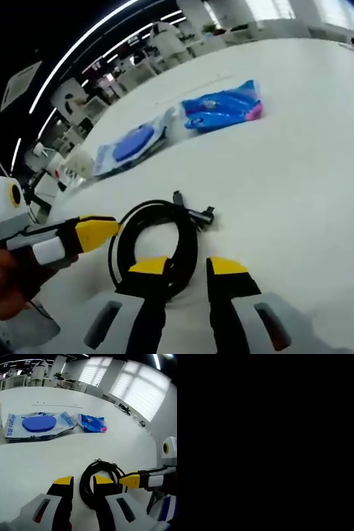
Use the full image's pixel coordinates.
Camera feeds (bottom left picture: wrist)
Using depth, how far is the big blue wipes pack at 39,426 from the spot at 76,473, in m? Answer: 0.154 metres
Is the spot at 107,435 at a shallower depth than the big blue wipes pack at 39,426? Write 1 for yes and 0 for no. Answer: 0
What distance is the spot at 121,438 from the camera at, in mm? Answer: 361 millimetres
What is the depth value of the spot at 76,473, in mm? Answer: 150 millimetres
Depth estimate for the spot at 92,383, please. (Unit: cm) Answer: 291.2 centimetres
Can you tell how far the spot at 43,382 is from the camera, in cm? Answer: 179.0 centimetres
